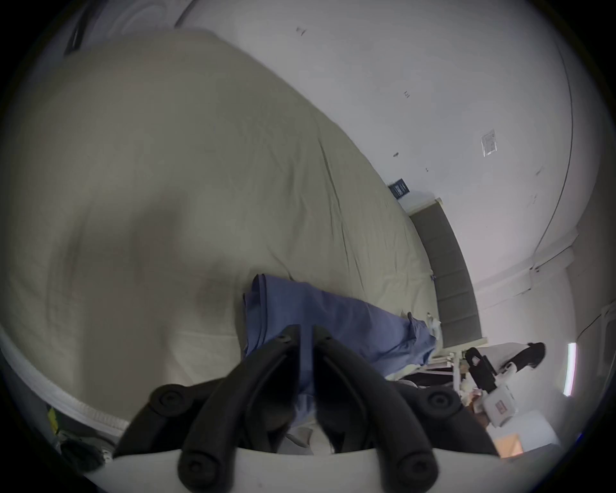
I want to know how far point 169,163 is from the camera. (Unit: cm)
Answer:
15.3 cm
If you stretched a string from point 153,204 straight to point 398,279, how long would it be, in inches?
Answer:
25.7 in
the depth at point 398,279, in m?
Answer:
0.570 m
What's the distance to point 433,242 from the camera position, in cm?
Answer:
117.1 cm
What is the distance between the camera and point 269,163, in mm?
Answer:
281 mm
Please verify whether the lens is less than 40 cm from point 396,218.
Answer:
no
